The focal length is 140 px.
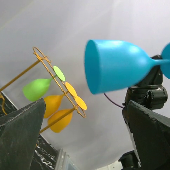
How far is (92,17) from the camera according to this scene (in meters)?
0.684

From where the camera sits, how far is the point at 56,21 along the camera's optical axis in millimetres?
694

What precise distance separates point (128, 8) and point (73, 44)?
1.041ft

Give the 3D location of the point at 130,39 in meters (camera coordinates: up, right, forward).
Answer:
(0.232, 0.229, 0.698)

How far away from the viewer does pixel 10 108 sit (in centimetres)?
70.5

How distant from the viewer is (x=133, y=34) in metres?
0.693

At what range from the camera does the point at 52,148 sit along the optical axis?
0.801m

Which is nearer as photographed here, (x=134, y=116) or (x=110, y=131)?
(x=134, y=116)

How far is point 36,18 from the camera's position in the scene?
69.6cm

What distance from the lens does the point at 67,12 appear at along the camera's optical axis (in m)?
0.685

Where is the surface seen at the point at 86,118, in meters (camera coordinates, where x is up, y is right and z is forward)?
(-0.195, 0.010, 0.809)

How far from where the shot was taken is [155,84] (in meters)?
0.341

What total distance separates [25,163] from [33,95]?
0.497 meters

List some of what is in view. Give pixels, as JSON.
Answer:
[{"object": "glass", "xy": [118, 65]}, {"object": "rack", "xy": [52, 74]}]

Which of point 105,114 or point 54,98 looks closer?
point 54,98

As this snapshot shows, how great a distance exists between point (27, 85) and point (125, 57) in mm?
474

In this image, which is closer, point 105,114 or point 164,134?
point 164,134

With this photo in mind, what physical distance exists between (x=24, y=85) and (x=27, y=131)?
717 mm
